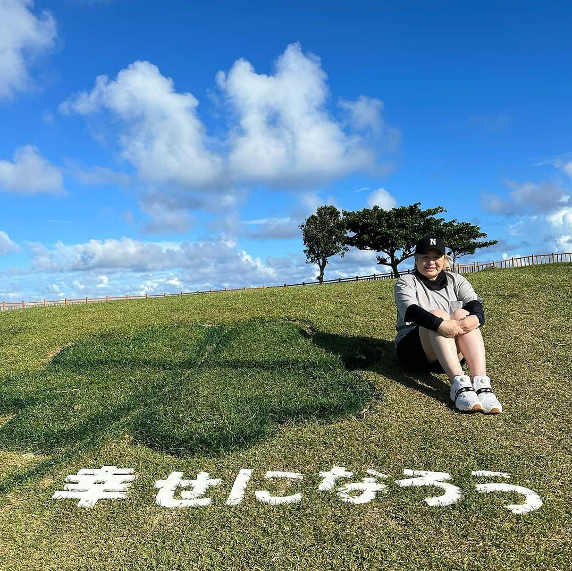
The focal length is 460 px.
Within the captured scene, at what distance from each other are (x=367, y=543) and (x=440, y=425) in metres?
1.86

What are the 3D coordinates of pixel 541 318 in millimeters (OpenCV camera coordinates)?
(4221, 556, 7613)

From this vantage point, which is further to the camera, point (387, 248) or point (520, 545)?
point (387, 248)

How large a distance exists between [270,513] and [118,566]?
1001 mm

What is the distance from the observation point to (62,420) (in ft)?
17.0

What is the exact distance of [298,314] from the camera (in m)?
8.63

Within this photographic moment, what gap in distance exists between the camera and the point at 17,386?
249 inches

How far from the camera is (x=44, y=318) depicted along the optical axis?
35.1ft

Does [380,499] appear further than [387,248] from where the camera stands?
No

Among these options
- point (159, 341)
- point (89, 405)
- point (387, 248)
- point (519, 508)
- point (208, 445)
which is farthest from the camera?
point (387, 248)

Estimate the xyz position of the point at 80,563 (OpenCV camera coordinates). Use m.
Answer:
(-1.29, 1.76, 2.90)

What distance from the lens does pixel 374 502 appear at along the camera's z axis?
3.26 m

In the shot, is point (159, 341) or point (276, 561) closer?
point (276, 561)

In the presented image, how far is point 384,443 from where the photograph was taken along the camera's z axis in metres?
4.11

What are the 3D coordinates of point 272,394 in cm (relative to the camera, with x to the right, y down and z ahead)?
(-15, 124, 519)

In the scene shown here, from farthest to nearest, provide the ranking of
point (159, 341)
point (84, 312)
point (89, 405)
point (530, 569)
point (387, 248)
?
point (387, 248), point (84, 312), point (159, 341), point (89, 405), point (530, 569)

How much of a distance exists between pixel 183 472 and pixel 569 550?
2.79 metres

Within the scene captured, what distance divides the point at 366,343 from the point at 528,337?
2403 millimetres

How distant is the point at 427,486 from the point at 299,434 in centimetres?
135

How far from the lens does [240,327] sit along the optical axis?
801 cm

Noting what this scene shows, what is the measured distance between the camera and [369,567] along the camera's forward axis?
266cm

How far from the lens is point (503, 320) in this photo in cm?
762

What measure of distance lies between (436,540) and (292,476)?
120 cm
